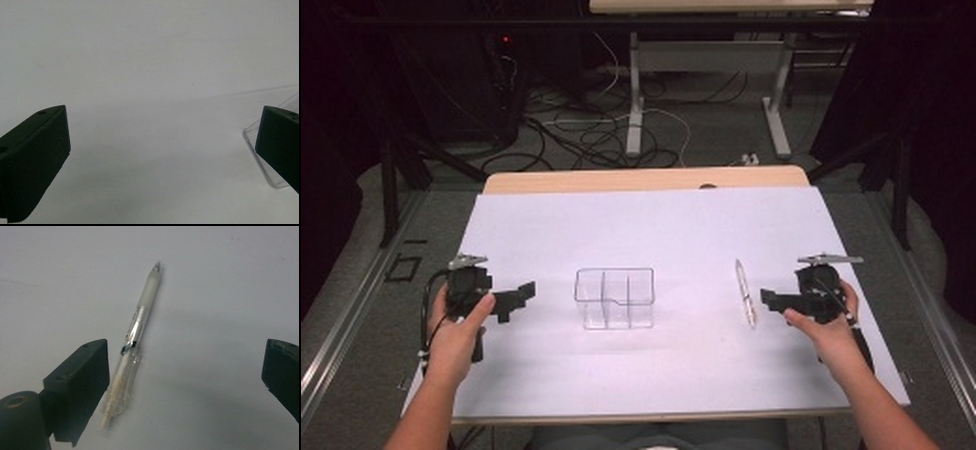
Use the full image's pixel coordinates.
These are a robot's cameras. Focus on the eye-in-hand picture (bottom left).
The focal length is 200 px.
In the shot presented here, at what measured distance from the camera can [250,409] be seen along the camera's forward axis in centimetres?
13.0

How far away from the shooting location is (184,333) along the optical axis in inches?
6.43

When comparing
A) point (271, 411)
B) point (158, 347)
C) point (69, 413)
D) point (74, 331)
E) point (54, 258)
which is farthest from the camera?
point (54, 258)

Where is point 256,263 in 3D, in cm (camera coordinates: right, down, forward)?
(9.8, -6.9, 17.8)

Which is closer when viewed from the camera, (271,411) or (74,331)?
(271,411)

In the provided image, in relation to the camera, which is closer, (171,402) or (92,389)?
(92,389)

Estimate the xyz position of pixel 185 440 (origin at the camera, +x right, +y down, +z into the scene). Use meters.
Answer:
(0.024, 0.067, 0.131)

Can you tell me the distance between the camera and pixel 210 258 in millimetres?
191

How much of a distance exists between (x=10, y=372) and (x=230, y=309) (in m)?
0.193

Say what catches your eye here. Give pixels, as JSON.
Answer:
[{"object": "slim clear plastic pen", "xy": [133, 345]}]

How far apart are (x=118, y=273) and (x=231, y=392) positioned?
152mm

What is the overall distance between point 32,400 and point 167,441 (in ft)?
0.324

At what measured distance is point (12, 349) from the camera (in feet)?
0.631

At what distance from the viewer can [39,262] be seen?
9.44 inches

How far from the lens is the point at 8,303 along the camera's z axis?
0.219 meters

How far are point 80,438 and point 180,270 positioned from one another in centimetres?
16.2

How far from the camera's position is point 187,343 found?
0.521ft

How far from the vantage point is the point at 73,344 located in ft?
0.591
